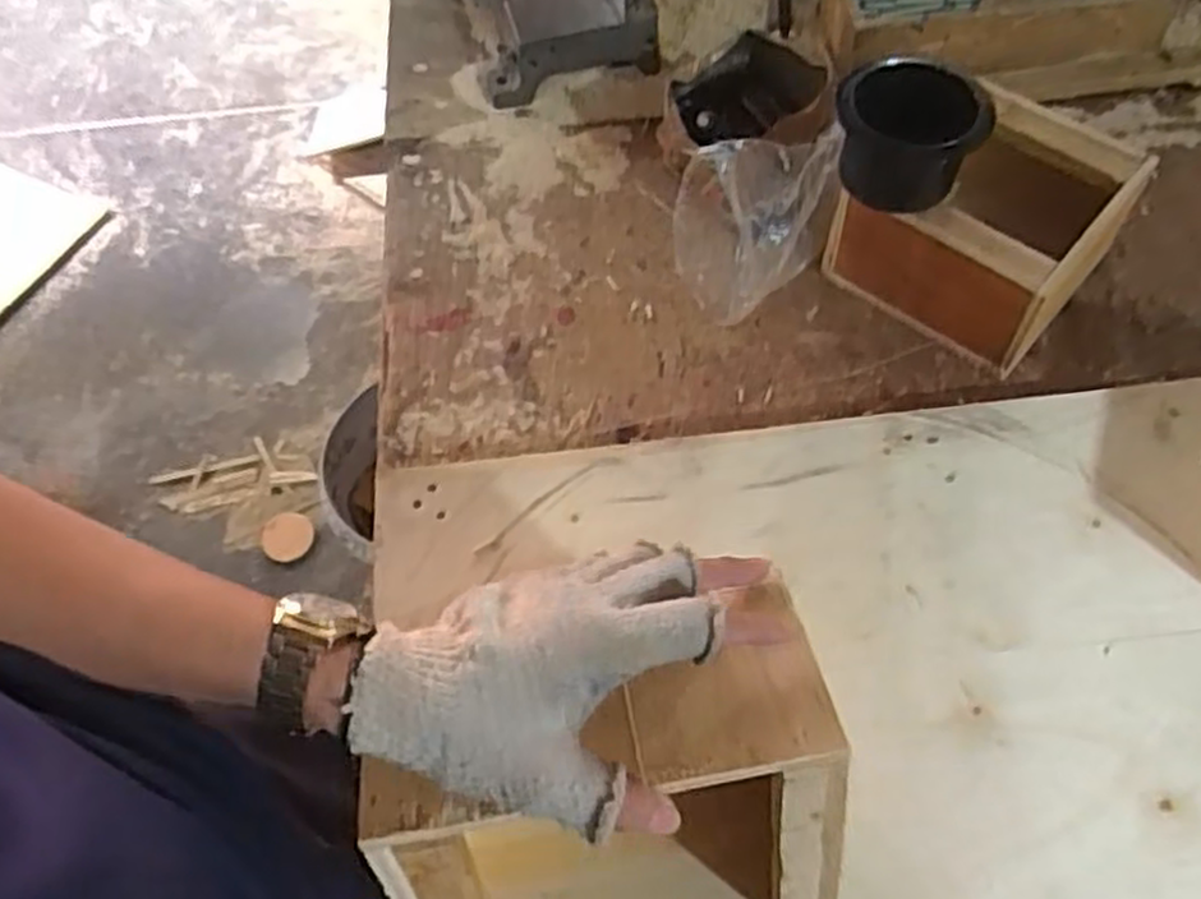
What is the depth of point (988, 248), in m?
0.66
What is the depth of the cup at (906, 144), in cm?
65.5
